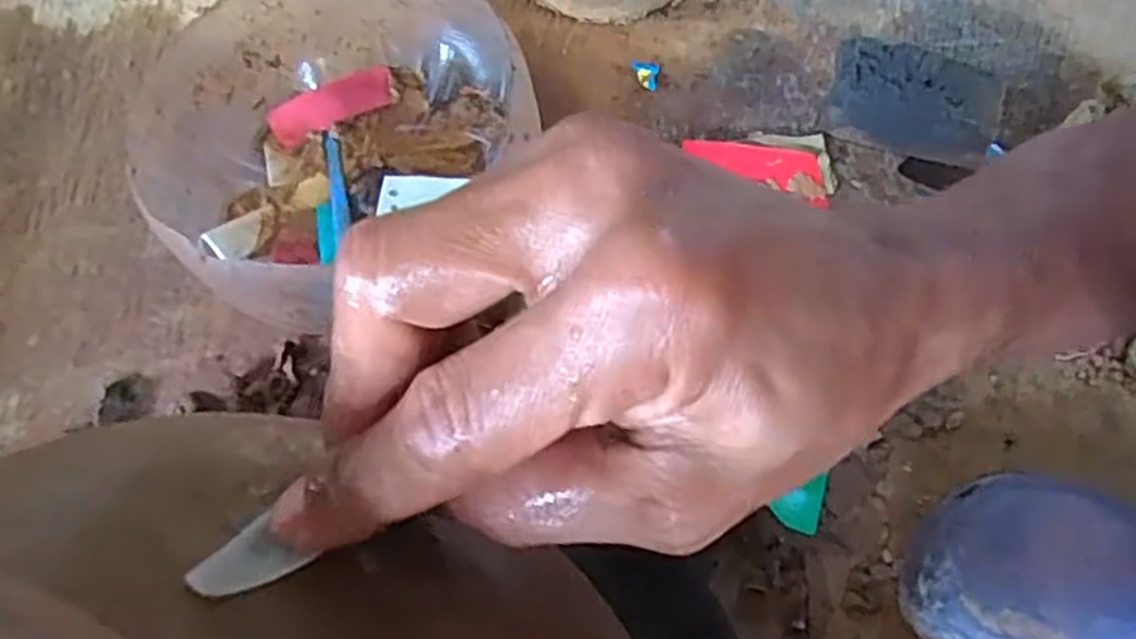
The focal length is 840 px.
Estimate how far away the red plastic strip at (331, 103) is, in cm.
64.2
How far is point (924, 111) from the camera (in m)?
0.597
